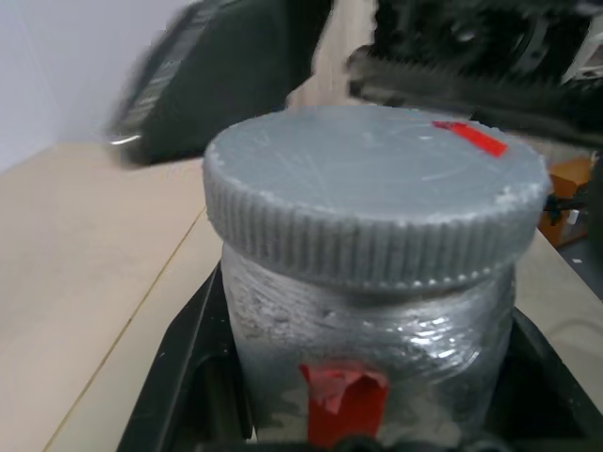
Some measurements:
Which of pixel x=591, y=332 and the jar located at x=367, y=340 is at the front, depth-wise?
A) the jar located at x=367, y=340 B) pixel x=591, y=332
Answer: A)
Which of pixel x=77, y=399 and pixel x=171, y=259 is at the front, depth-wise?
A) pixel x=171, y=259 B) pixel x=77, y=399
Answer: B)
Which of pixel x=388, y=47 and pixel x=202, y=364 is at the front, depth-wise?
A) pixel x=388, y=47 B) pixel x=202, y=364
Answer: B)
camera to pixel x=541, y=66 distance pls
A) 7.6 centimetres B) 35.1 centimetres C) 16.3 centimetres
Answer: A)
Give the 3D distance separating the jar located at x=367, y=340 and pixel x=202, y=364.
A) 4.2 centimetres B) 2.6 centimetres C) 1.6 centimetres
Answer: B)
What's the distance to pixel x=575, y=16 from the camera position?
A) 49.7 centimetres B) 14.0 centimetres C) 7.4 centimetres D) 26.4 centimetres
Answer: C)
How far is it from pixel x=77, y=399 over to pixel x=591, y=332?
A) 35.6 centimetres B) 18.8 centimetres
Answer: A)
